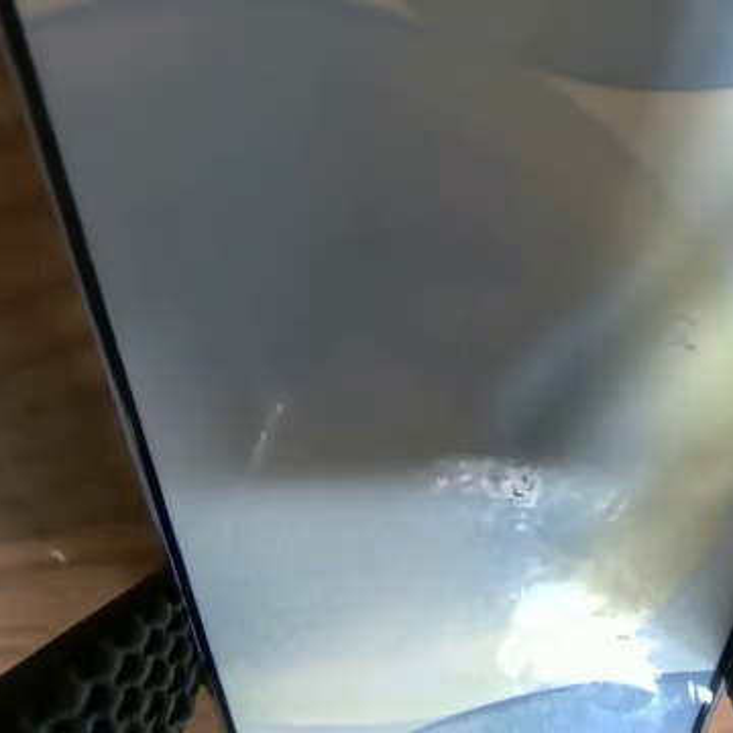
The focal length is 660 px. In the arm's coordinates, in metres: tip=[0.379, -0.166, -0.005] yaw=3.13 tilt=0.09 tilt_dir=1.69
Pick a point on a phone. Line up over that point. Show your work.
Phone: at (487, 235)
Spot straight below the gripper: (434, 601)
Error right in the image ≈ 0.005 m
Error up in the image ≈ 0.056 m
Image right, in the arm's axes = (cos(yaw), sin(yaw)) = (cos(3.13), sin(3.13)) = (-1.000, 0.012)
Image up, in the arm's axes = (-sin(yaw), cos(yaw)) = (-0.012, -1.000)
Move = error right × image right + error up × image up = 0.005 × (-1.000, 0.012) + 0.056 × (-0.012, -1.000) = (-0.006, -0.056) m
Goal = tip + move = (0.379, -0.166) + (-0.006, -0.056) = (0.373, -0.222) m
Distance to move = √((-0.006)² + (-0.056)²) = 0.056 m
Already lined up (within 0.02 m)? 0.056 ≥ 0.02, so no
